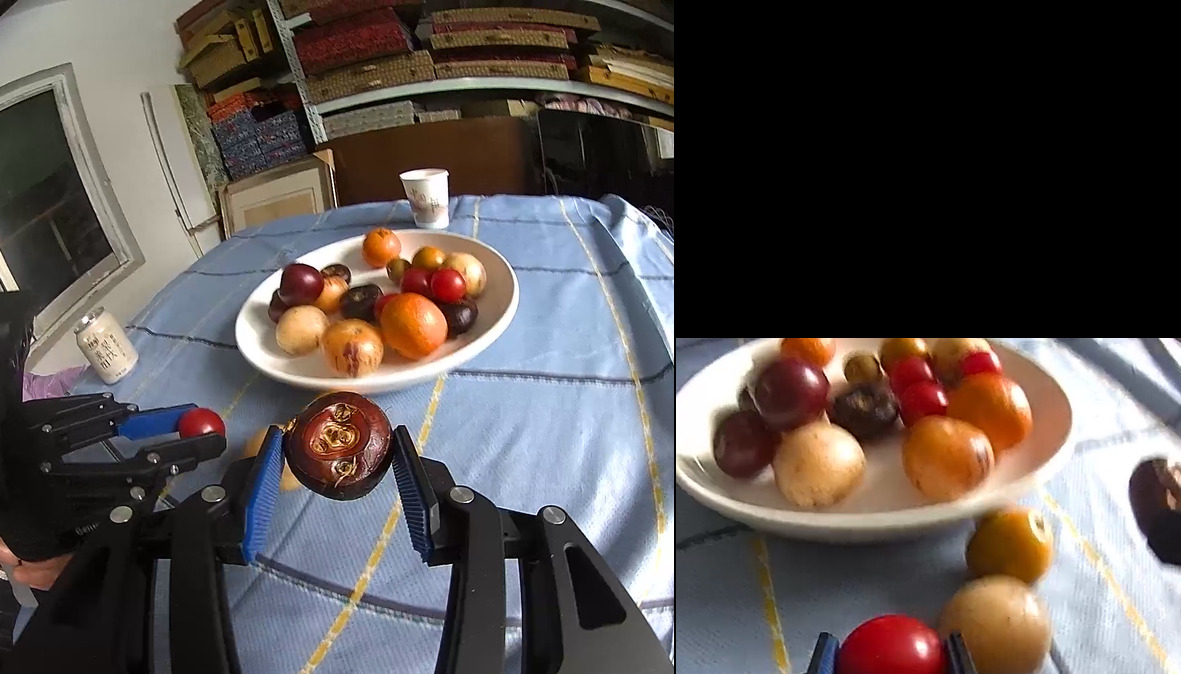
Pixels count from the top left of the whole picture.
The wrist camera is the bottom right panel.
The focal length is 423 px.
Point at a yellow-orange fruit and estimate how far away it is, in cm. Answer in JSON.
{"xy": [1009, 545], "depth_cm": 16.3}
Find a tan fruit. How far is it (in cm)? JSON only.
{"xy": [995, 627], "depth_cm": 14.0}
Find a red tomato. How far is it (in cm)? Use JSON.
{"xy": [891, 665], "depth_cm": 10.7}
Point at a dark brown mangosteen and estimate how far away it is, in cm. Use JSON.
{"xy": [1164, 493], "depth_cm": 11.2}
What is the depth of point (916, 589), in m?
0.188
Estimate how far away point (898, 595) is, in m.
0.186
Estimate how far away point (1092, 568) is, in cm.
19.5
